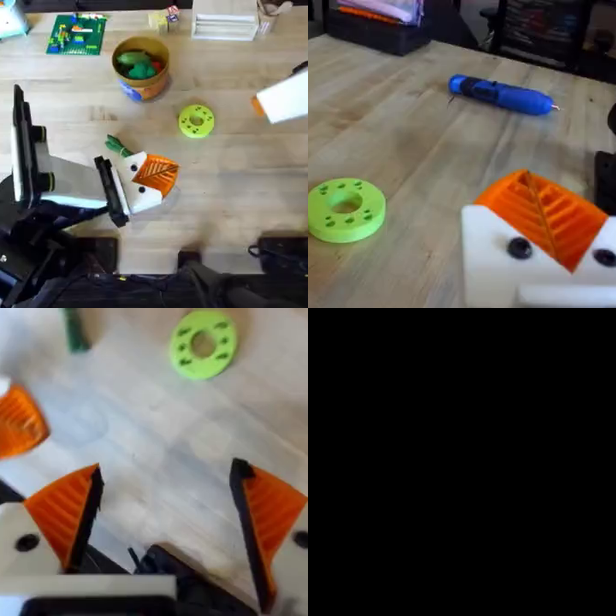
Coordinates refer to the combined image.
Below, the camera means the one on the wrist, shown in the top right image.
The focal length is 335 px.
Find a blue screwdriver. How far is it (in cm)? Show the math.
Position in the image: (502, 94)
Edge pixels: (500, 106), (506, 84)
Size in the image = √((506 − 500)² + (106 − 84)²) = 23 px
Real size ≈ 4.6 cm
Depth = focal length × real size ÷ size in the image = 335 × 4.6 ÷ 23 = 67.0 cm
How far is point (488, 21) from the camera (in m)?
2.330
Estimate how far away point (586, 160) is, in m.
0.573
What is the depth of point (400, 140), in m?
0.544
